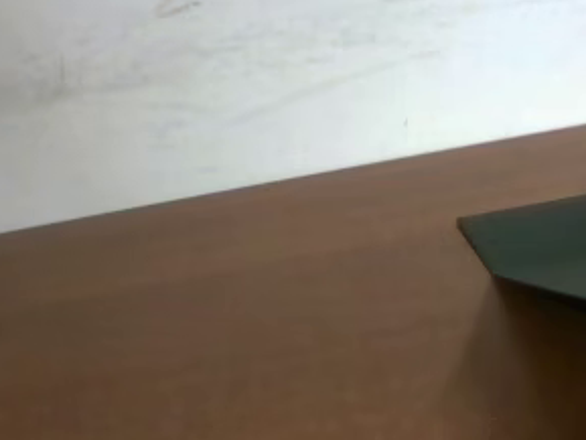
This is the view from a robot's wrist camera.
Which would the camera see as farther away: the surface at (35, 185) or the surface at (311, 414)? surface at (35, 185)
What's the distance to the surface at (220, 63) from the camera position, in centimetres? 58.4
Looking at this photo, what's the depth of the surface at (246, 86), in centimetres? 59.5
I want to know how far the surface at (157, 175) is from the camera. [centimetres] 62.1
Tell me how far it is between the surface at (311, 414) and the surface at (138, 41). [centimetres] 36.6
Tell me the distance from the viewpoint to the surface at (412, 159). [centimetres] 63.0
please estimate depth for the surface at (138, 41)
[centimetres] 56.8
